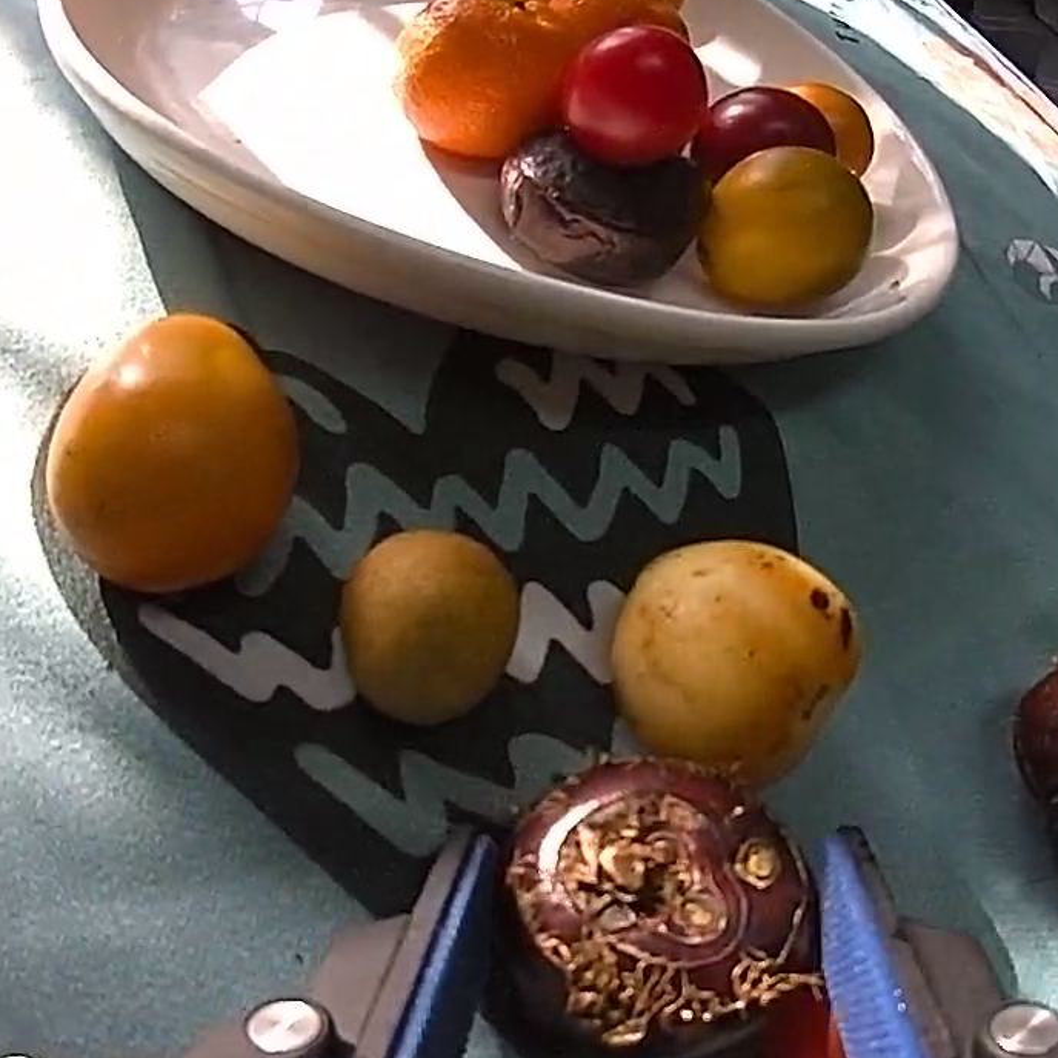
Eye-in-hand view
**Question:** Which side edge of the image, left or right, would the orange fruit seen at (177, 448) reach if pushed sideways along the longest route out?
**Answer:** right

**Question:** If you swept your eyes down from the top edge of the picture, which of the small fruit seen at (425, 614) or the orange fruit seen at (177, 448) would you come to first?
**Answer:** the orange fruit

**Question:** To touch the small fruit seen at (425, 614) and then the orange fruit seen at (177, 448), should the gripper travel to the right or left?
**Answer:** left

